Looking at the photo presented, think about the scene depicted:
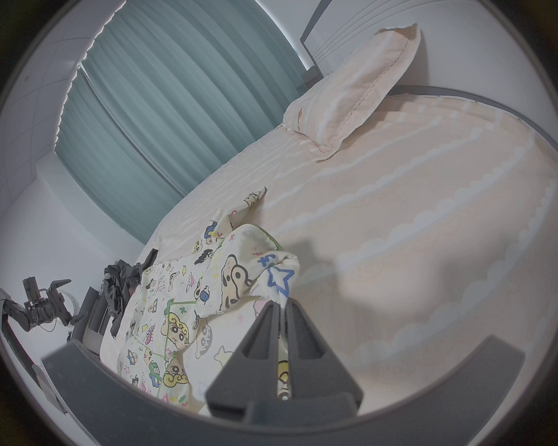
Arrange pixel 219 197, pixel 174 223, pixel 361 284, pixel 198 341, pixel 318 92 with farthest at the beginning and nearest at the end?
pixel 174 223
pixel 219 197
pixel 318 92
pixel 198 341
pixel 361 284

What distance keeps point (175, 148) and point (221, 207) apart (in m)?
1.42

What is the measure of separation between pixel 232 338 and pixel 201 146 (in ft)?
5.28

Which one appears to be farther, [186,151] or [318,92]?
[186,151]

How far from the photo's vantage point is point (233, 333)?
121 millimetres

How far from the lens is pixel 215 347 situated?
119mm

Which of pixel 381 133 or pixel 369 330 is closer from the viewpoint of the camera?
pixel 369 330

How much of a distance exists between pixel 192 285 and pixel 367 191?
277 millimetres

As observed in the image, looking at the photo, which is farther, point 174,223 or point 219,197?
point 174,223

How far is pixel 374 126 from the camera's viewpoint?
0.25 metres

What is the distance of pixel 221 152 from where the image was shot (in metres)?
1.34

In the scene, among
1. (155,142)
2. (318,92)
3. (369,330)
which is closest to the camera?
(369,330)

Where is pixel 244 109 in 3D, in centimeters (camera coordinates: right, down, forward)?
(-29.7, -99.8, 110.9)

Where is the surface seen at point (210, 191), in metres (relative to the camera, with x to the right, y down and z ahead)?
(-0.326, -0.152, 0.678)

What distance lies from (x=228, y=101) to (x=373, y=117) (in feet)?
4.25

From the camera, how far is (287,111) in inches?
24.71

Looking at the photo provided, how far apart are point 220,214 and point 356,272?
0.30 m

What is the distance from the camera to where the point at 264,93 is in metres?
1.06

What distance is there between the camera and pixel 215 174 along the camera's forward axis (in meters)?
0.99

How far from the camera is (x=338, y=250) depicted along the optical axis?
13.8 cm

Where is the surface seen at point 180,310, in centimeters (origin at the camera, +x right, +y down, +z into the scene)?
(-14.0, 12.6, 17.2)

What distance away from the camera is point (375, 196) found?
15.1 centimetres

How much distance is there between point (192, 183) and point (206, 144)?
1.576 feet
